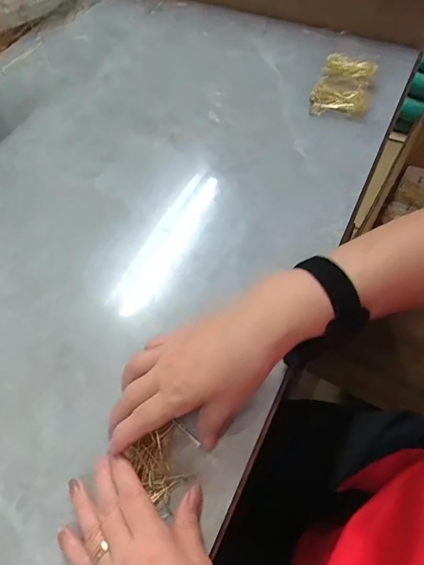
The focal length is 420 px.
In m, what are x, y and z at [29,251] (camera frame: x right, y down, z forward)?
(-0.200, -0.034, 0.460)

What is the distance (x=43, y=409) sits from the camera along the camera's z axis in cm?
37.5

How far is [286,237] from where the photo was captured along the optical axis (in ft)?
1.560

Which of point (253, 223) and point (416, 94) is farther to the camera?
point (416, 94)

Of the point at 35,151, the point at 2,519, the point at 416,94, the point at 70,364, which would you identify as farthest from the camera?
the point at 416,94

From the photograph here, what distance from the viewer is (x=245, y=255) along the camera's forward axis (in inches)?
18.30

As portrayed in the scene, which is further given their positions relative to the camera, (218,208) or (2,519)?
(218,208)

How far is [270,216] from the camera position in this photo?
486 millimetres

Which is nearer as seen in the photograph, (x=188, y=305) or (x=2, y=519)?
(x=2, y=519)

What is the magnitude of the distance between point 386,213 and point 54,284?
608 millimetres

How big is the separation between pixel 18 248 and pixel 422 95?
66.09 inches

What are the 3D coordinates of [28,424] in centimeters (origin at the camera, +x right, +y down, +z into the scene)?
(-16.1, 12.4, 36.8)

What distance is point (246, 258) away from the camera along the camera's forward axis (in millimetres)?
464

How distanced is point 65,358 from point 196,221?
20.2cm

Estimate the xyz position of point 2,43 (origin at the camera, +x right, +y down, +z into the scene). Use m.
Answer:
(-0.352, -0.403, 0.708)

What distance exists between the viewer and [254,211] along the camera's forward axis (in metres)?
0.487

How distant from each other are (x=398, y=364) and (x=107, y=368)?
1.718ft

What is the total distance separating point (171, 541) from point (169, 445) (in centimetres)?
7.7

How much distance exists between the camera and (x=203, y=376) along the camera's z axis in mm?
299

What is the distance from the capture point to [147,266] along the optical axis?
453mm

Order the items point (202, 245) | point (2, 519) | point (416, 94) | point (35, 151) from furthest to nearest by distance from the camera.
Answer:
1. point (416, 94)
2. point (35, 151)
3. point (202, 245)
4. point (2, 519)

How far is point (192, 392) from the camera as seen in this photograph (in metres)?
0.303

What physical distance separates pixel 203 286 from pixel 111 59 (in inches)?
17.89
